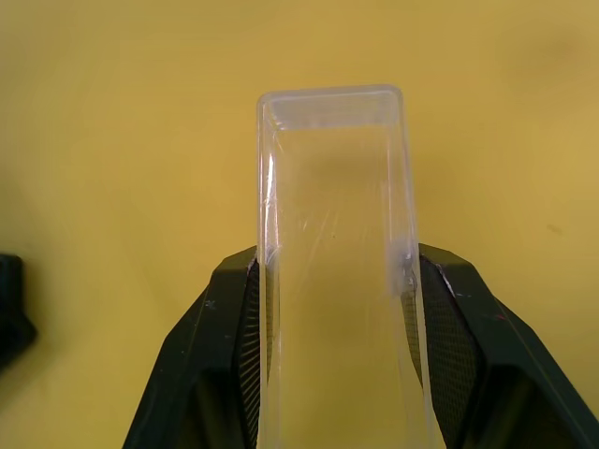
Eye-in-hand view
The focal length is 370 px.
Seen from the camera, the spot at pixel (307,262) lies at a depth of 9.2 cm.
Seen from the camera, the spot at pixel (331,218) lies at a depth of 9.7 cm.
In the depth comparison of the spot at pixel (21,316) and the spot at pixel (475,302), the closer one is the spot at pixel (475,302).
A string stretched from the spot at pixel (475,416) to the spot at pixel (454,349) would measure 1.1 cm.
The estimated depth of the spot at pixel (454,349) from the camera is 6.7 cm.
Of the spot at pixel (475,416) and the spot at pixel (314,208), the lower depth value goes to the spot at pixel (475,416).
